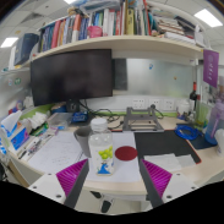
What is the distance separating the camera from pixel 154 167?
110mm

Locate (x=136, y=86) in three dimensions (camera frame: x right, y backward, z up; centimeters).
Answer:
(16.9, -71.8, 18.0)

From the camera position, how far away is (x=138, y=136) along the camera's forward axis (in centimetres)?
50.4

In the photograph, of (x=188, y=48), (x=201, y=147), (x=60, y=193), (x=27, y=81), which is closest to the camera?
(x=60, y=193)

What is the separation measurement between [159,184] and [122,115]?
0.70 m

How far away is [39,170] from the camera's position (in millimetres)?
282

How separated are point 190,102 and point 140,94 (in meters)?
0.39

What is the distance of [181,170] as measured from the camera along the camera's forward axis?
0.862 ft

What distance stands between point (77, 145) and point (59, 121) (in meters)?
0.23

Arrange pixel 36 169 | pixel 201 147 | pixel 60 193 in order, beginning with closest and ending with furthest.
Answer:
pixel 60 193 → pixel 36 169 → pixel 201 147

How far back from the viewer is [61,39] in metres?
0.49

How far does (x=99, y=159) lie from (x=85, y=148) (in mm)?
118

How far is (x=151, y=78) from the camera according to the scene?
68.7cm

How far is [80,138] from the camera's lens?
33.1 cm

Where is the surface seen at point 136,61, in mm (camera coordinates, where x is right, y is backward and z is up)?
(165, -661, 345)

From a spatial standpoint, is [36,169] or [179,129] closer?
[36,169]

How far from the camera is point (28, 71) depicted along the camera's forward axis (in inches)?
20.52

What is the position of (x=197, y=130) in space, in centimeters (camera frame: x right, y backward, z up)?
(51.2, -47.5, -10.1)

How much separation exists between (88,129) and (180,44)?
0.61 meters

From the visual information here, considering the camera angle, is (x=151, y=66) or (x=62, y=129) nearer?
(x=62, y=129)

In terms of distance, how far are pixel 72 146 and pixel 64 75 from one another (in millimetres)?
427

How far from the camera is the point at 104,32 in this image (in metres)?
0.45

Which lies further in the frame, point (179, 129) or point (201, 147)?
point (179, 129)
